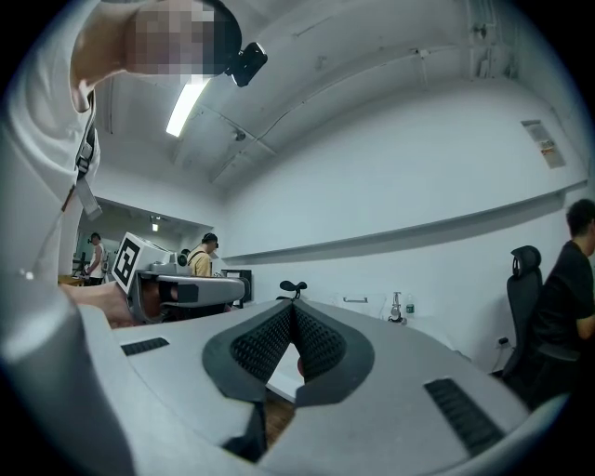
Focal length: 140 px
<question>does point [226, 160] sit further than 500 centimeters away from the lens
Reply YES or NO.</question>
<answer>NO</answer>
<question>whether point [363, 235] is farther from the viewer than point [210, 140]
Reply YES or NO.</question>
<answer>NO</answer>
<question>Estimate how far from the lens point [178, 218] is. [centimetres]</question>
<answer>Estimated at 224 centimeters.</answer>
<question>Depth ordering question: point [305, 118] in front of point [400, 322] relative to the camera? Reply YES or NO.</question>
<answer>NO</answer>
